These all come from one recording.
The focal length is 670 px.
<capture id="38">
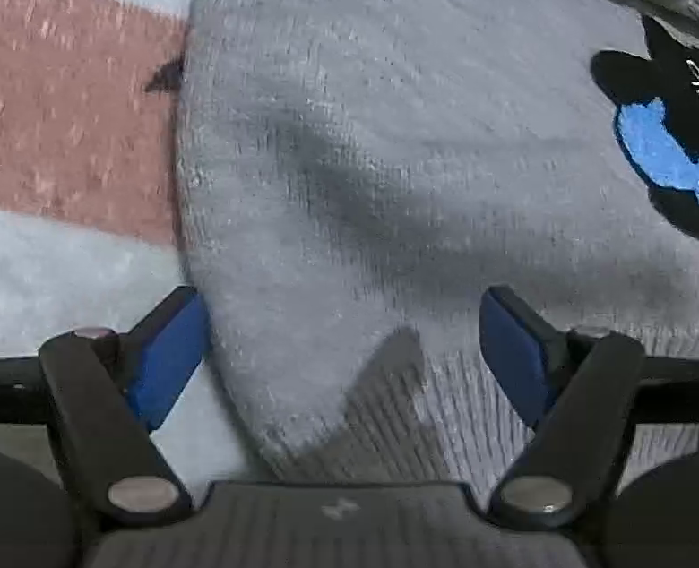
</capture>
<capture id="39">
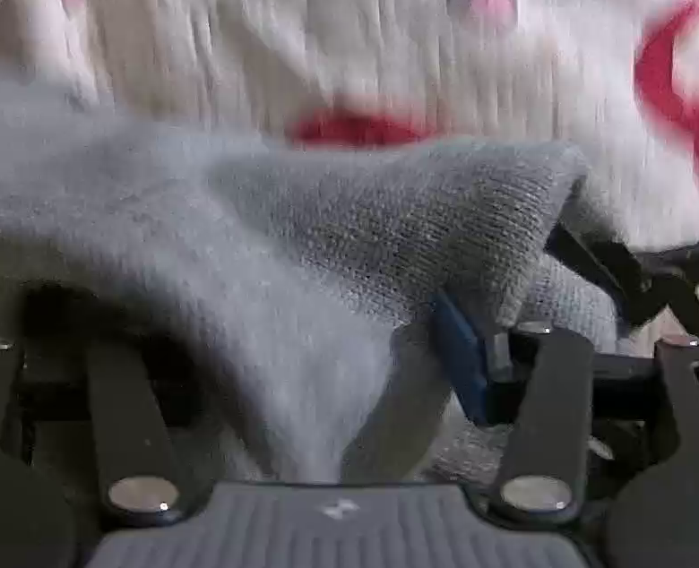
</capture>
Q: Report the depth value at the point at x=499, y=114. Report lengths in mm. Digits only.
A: 570
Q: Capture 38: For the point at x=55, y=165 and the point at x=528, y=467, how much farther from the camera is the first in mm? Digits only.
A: 81
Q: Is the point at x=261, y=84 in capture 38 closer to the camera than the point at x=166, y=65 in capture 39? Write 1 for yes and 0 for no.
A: 1
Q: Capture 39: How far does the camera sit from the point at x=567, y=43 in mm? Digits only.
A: 562
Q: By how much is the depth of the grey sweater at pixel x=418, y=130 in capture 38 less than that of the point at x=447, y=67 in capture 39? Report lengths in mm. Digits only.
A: 352
